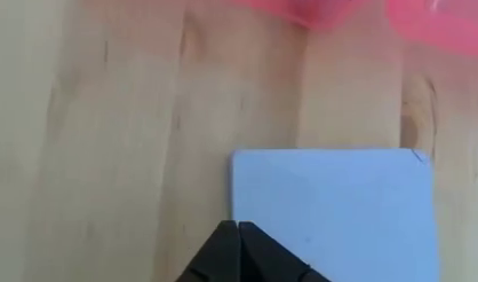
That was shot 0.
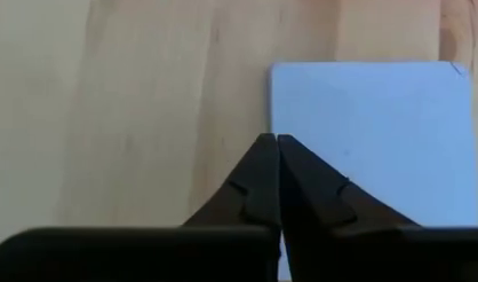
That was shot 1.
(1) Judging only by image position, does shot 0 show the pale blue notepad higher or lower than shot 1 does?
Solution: Lower.
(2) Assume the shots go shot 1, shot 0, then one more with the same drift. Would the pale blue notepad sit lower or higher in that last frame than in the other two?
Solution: Lower.
